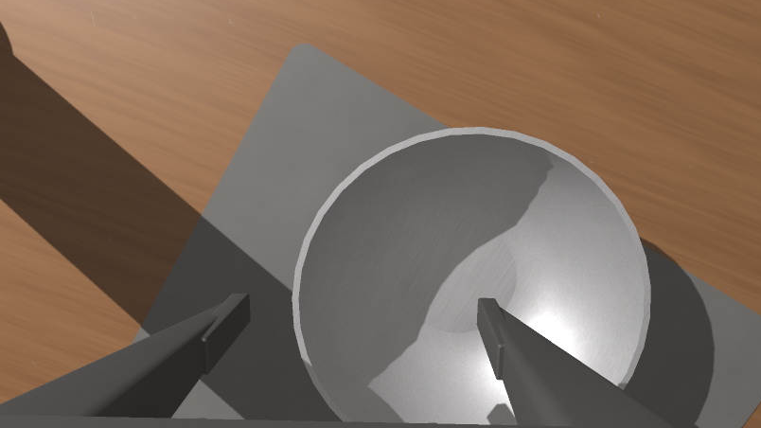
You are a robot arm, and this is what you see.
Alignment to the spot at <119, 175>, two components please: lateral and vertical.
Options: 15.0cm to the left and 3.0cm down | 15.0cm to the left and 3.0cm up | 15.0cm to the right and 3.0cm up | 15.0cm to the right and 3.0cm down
15.0cm to the left and 3.0cm up
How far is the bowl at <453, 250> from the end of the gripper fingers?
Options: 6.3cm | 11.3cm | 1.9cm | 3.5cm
11.3cm
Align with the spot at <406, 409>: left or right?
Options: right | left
right
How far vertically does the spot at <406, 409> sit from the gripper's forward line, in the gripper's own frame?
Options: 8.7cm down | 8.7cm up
8.7cm down
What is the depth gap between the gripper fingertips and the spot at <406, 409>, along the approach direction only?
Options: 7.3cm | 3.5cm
7.3cm
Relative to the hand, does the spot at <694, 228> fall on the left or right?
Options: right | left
right
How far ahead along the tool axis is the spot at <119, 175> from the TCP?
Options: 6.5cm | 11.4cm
11.4cm
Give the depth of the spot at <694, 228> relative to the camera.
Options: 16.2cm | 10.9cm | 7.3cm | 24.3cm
24.3cm
